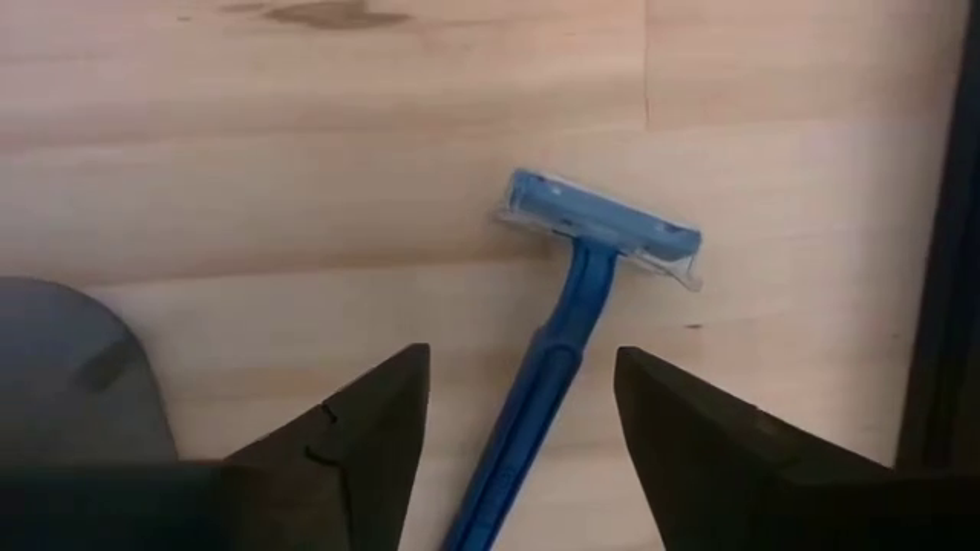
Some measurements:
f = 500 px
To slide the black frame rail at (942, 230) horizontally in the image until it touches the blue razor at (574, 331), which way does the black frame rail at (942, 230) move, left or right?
left
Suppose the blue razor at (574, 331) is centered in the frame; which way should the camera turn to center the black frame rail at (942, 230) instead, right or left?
right
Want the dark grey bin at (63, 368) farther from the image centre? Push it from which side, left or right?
right
